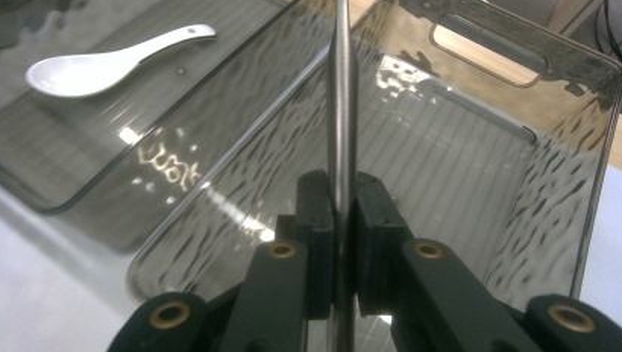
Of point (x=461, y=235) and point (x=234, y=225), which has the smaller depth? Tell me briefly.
Should be point (x=234, y=225).

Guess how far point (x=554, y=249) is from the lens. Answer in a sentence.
I'd say 16.6 centimeters.

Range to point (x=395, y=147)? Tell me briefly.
Close to 25.1 centimeters.

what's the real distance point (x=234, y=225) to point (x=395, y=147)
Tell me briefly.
13.3 centimeters

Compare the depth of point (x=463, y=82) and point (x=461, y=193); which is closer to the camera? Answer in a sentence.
I'd say point (x=461, y=193).

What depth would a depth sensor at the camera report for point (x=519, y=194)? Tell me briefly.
Depth: 24.1 centimeters.

